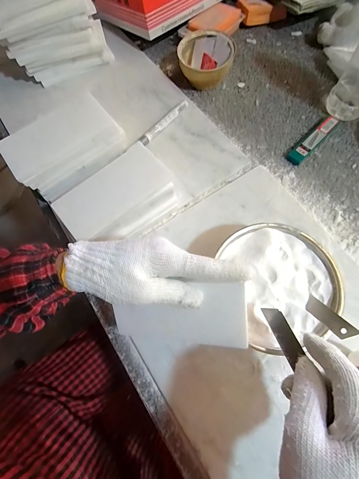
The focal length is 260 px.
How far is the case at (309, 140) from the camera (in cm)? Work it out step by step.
Opposite edges: (289, 162), (334, 118)
Actual span: about 10.3 cm
Span in pixels = sqrt((334 - 289)^2 + (162 - 118)^2) = 63 px
Depth = focal length * actual span / span in pixels = 260 * 10.3 / 63 = 42.5 cm
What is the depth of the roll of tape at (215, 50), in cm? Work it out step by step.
Opposite edges: (206, 30), (206, 90)
Actual span: about 10.9 cm
Span in pixels = 90 - 30 = 60 px
Depth = focal length * actual span / span in pixels = 260 * 10.9 / 60 = 47.2 cm
